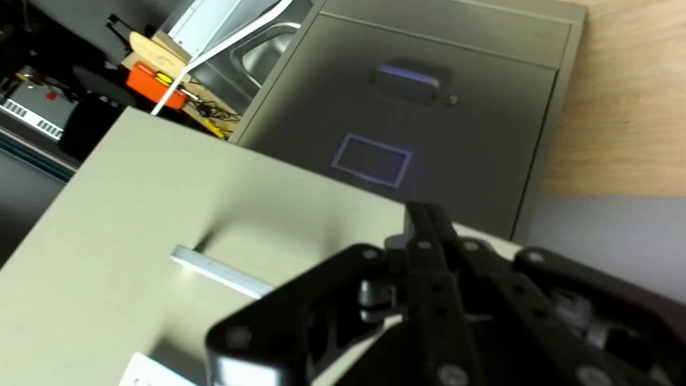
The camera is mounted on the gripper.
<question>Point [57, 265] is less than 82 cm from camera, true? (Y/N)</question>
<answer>Y</answer>
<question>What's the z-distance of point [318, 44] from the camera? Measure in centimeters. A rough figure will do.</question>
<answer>67 cm</answer>
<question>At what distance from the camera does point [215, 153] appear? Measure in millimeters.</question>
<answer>446 mm</answer>
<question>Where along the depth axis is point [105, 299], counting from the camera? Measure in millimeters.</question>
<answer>390 mm</answer>
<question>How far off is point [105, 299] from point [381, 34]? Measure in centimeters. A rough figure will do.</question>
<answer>55 cm</answer>
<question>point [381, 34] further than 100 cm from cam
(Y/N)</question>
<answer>N</answer>
